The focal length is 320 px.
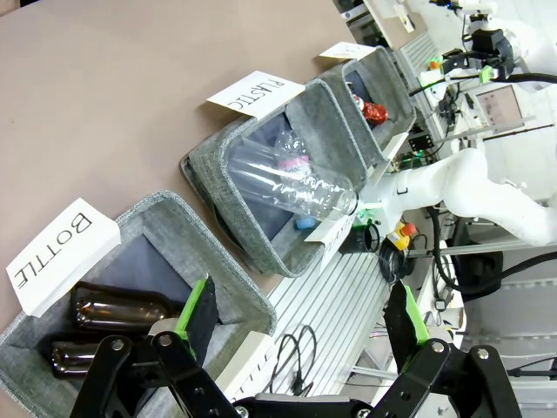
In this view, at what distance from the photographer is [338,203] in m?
0.535

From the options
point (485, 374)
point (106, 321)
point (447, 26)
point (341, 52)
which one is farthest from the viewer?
point (447, 26)

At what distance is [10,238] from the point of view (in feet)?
0.878

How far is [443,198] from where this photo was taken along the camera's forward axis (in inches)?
29.16

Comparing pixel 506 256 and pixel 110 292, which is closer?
pixel 110 292

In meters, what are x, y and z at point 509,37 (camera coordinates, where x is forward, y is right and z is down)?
(0.462, 0.490, -0.375)

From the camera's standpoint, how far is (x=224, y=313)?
0.429m

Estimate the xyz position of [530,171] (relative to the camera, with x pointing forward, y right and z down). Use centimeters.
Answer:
(238.4, 247.4, -41.8)

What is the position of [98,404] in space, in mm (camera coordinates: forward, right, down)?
(64, -49, 51)

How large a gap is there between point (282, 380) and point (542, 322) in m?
3.216

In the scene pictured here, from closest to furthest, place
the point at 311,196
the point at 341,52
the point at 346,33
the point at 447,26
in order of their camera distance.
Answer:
the point at 311,196, the point at 341,52, the point at 346,33, the point at 447,26

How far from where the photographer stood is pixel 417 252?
1113 millimetres

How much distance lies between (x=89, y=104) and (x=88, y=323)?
274 millimetres

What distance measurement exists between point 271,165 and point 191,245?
20.0cm

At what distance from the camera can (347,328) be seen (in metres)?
0.865

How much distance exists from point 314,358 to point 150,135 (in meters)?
0.656

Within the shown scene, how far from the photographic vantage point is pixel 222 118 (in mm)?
491

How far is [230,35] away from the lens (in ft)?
1.696

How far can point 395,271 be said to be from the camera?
1041mm

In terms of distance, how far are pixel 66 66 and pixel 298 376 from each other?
787mm

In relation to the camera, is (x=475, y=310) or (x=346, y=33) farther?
(x=475, y=310)

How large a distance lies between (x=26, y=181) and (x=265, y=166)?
14.17 inches

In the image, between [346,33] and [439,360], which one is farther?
[346,33]
